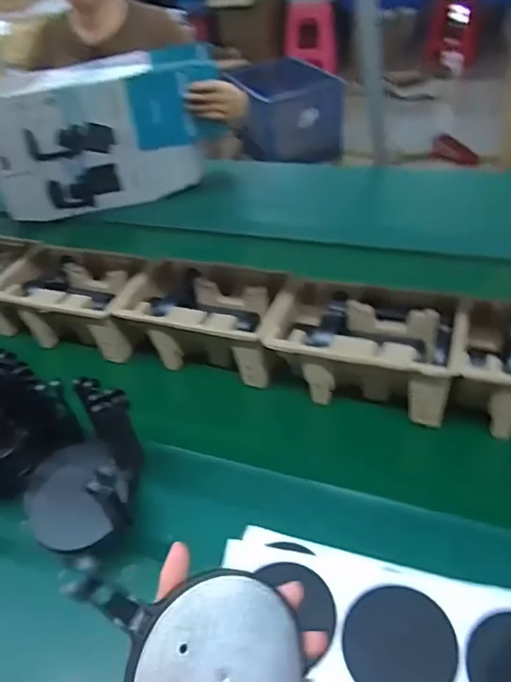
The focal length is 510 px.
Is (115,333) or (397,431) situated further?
(115,333)

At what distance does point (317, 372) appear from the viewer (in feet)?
2.113

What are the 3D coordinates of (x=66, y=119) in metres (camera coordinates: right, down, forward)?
(-0.386, -0.453, 1.052)

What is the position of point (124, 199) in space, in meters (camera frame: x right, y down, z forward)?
(-0.294, -0.319, 1.158)

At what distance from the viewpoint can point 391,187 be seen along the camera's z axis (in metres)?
1.432

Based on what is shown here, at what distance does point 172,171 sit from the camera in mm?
1178

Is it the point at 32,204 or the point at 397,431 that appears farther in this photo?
the point at 32,204

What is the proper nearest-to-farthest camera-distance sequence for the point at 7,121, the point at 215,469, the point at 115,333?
1. the point at 215,469
2. the point at 115,333
3. the point at 7,121

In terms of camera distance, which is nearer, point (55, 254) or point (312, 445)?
point (312, 445)

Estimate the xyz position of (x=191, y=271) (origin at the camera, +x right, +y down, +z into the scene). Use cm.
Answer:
(-9.5, -10.3, 76.6)

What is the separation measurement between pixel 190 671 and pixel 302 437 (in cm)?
47.9

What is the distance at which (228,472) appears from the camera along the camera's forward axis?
61.3 cm

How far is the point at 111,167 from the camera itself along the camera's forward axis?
3.680ft

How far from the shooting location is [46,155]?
108.0 centimetres

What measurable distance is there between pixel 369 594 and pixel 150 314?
1.419 ft

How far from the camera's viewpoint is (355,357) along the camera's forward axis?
1.952 feet

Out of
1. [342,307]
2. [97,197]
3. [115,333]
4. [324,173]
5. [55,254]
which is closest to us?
[342,307]

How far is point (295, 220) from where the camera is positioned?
4.849 ft

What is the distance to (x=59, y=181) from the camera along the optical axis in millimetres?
1113

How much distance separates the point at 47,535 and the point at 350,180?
1.181 metres

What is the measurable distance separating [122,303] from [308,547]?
0.407m

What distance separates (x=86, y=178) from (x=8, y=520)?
769 mm

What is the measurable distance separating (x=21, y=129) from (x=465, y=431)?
3.239 feet
